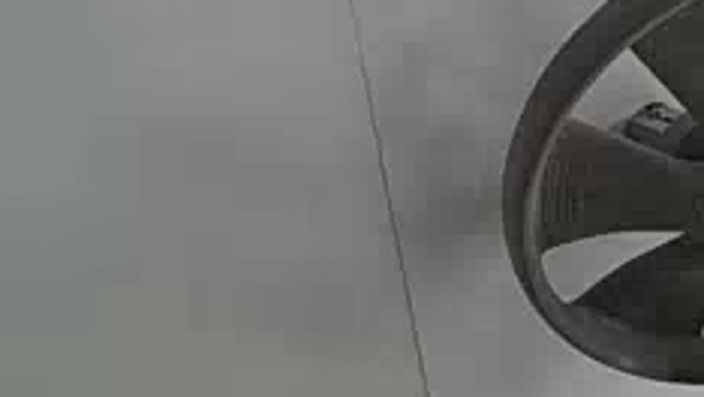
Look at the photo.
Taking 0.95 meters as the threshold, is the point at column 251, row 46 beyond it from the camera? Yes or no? no
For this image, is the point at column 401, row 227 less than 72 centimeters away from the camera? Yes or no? yes
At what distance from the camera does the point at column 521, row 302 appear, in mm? The depth is 485 millimeters.
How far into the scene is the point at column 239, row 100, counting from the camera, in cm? It's 41.4 centimeters away.
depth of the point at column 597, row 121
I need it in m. It's roughly 0.449 meters from the lens.
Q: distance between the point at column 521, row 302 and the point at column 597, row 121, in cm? I get 14.4 centimeters.
